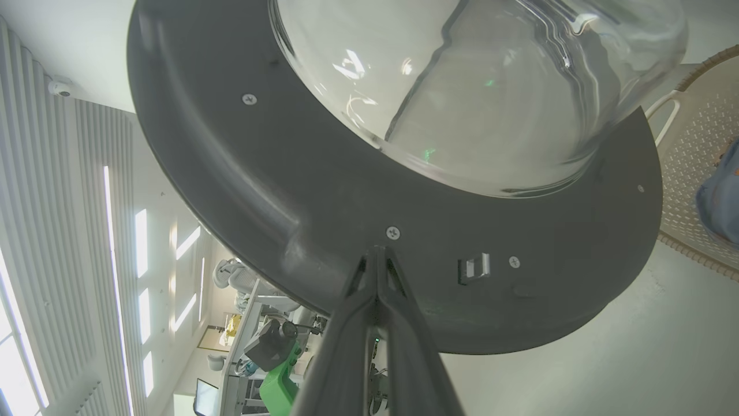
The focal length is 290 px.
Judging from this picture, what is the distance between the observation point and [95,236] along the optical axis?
1963 mm

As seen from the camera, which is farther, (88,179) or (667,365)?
(88,179)

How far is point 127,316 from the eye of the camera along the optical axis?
93.20 inches

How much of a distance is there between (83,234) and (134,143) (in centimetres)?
76.1

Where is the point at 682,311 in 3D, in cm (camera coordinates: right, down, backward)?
(48.5, 12.5, -41.2)

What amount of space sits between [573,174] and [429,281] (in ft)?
0.47

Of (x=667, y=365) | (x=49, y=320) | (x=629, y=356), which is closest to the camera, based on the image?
(x=667, y=365)

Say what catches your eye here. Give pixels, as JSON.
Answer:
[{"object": "screw", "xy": [393, 233]}]

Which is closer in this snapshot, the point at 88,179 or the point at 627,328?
the point at 627,328

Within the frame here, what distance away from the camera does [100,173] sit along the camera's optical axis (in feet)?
6.32

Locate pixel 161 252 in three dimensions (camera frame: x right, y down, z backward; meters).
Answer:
(-1.905, 0.202, -2.586)

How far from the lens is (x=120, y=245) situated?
2.18m

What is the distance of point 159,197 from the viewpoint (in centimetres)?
245.6

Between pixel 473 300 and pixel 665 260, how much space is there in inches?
21.70

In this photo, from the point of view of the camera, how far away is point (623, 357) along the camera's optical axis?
1.560 ft

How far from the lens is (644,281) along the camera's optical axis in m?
0.48

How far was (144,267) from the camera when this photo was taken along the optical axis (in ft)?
7.96

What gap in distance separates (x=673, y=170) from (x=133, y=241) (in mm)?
3052
